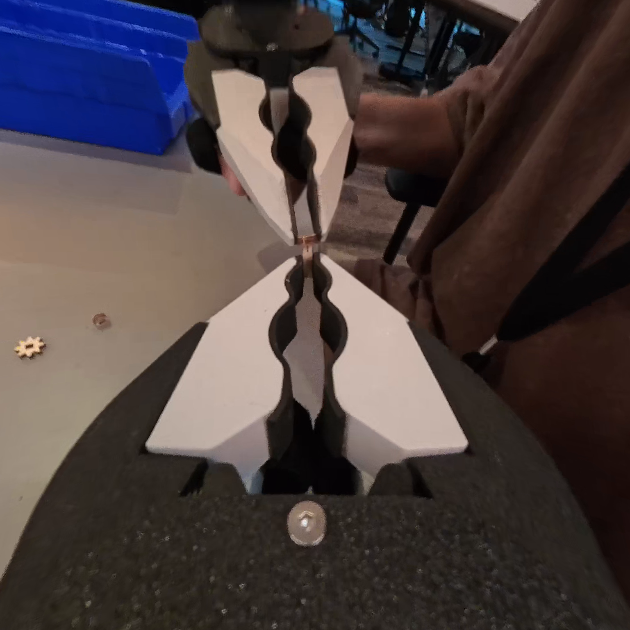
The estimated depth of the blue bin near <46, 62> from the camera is 12 in.
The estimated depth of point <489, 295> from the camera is 9 in.
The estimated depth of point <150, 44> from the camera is 17 in.
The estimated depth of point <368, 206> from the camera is 64 in.
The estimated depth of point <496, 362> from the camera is 8 in.
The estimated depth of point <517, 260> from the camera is 8 in.
